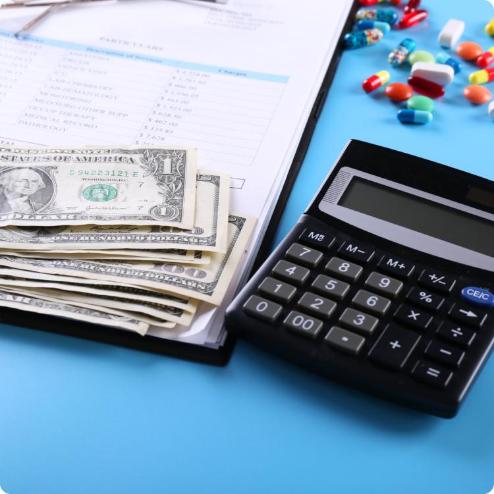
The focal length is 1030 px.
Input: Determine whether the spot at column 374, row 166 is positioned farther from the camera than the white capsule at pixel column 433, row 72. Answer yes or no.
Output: no
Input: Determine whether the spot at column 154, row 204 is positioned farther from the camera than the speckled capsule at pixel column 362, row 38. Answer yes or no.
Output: no
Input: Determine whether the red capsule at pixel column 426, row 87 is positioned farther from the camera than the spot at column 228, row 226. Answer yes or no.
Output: yes
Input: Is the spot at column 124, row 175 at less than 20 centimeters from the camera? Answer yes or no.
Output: no
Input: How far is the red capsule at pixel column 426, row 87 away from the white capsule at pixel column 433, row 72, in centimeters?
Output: Somewhere around 0.7 centimeters.
